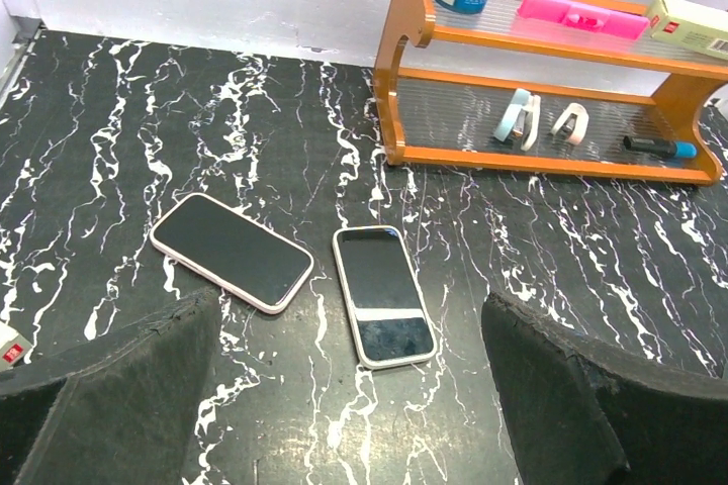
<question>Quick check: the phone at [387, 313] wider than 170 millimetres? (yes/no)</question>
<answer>No.</answer>
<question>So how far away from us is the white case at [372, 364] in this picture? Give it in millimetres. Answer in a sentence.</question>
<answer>Its depth is about 388 millimetres.</answer>
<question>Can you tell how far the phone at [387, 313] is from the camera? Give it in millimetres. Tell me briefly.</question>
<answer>Depth: 420 millimetres.</answer>
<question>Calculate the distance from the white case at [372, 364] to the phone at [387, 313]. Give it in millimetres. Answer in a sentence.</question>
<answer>It's about 53 millimetres.</answer>
